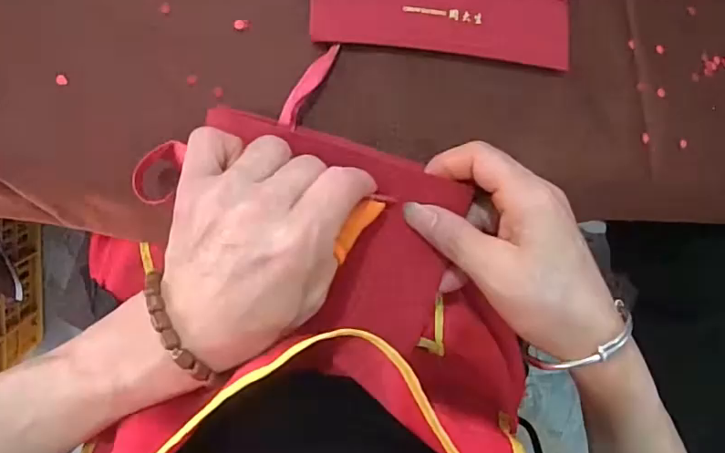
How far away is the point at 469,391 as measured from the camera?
32.8 centimetres

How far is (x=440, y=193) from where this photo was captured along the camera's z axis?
27.8cm

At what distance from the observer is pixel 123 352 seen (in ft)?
0.741

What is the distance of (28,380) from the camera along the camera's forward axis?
8.81 inches

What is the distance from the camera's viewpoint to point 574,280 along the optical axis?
23.8cm

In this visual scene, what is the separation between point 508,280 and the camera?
0.795 ft

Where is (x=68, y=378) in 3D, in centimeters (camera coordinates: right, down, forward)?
(-13.3, 6.6, 22.3)

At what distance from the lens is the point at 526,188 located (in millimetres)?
248

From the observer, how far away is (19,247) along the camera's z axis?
74.6 cm

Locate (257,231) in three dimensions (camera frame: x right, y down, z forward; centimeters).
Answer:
(-3.9, 0.2, 20.9)

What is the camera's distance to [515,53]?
290 mm
